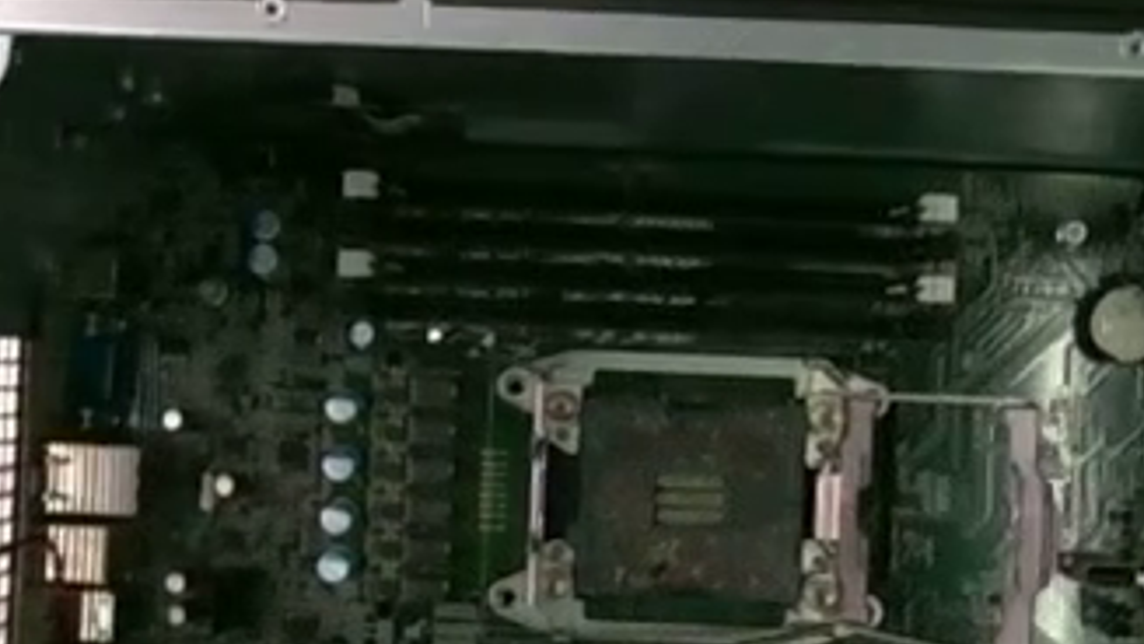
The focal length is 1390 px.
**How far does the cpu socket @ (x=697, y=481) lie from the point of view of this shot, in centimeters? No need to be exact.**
37 centimeters.

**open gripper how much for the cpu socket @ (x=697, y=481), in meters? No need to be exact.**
0.09 meters.

